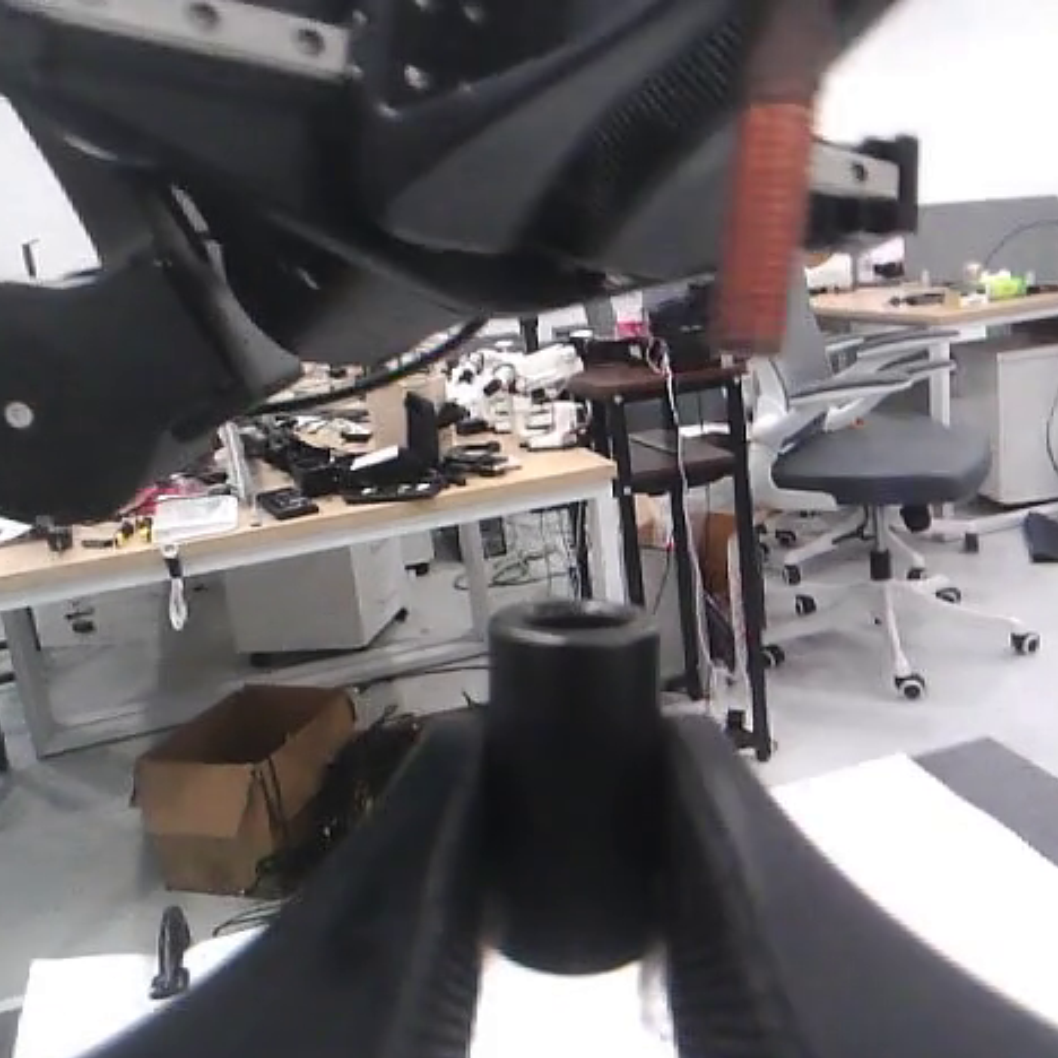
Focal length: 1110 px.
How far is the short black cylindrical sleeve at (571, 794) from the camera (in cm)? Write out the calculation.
True span: about 3.5 cm
Edges: (566, 973), (578, 600)
Span in pixels = sqrt((578 - 566)^2 + (973 - 600)^2) = 373 px
Depth = focal length * true span / span in pixels = 1110 * 3.5 / 373 = 10.4 cm
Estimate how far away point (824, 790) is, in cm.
78.6
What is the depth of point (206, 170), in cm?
16.9
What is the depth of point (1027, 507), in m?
3.60
